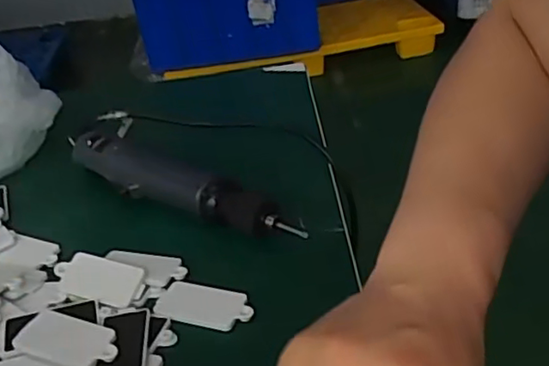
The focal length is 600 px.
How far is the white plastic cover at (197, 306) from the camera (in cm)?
41.8
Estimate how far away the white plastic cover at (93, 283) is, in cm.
43.8
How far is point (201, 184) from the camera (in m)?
0.497
